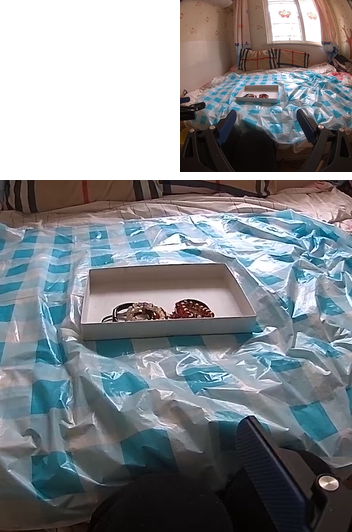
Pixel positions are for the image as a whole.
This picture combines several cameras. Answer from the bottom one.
(1) What distance is there between the blue-and-white checked plastic sheet at (68, 389) and the point at (280, 383)? No need to be exact.
Solution: 11 inches
(2) Give me the range from the camera to the blue-and-white checked plastic sheet at (68, 389). No need to be exact.
Solution: 14 inches
(3) Which of these is closer to the viewer: the point at (239, 372) or the shallow white tray at (165, 284)?
Solution: the point at (239, 372)
(4) Does the point at (33, 426) lie farther from the camera than the point at (280, 383)? True or false?
Solution: false
(5) Which is closer: the point at (152, 186), the point at (28, 460)?
Solution: the point at (28, 460)
(6) Answer this for the image: the point at (173, 226) closer to the camera than the point at (166, 392)? True or false?
Solution: false
